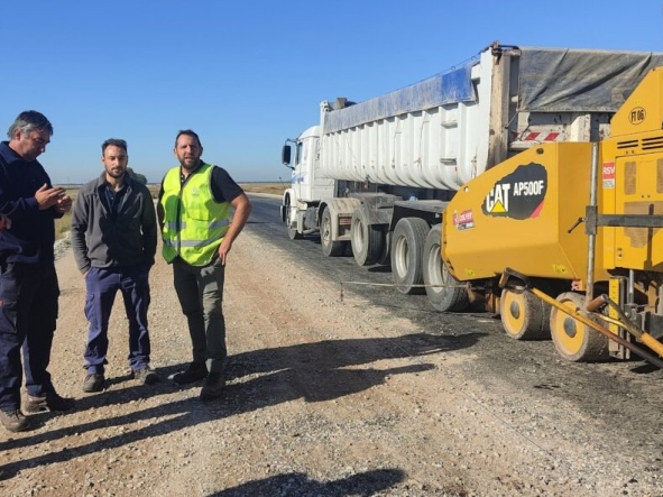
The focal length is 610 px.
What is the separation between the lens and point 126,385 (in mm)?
4644

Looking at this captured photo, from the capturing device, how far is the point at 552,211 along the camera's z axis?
189 inches

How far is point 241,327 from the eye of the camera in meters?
6.54

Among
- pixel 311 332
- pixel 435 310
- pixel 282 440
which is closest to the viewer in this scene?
pixel 282 440

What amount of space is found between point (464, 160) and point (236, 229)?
12.0 feet

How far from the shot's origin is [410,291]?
865cm

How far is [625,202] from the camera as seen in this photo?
4417mm

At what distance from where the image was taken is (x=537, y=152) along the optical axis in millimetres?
5046

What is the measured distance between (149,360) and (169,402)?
0.82m

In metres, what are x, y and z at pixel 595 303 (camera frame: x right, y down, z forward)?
(1.70, 0.35, 4.00)

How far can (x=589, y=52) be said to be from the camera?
20.8 ft

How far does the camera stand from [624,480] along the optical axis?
3.16 meters

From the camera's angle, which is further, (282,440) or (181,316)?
(181,316)

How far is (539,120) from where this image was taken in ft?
21.1

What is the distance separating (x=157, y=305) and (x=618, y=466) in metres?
5.81

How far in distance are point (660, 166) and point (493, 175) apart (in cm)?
187

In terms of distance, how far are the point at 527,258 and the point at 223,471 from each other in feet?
10.5

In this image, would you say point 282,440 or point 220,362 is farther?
point 220,362

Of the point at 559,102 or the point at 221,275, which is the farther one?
the point at 559,102

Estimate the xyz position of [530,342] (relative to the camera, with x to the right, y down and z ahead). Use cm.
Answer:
(191, 91, 594)

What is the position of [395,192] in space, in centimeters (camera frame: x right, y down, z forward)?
(114, -100, 1099)

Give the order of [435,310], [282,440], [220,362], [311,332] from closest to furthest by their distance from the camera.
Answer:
[282,440] < [220,362] < [311,332] < [435,310]

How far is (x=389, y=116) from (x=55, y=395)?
7.18 m
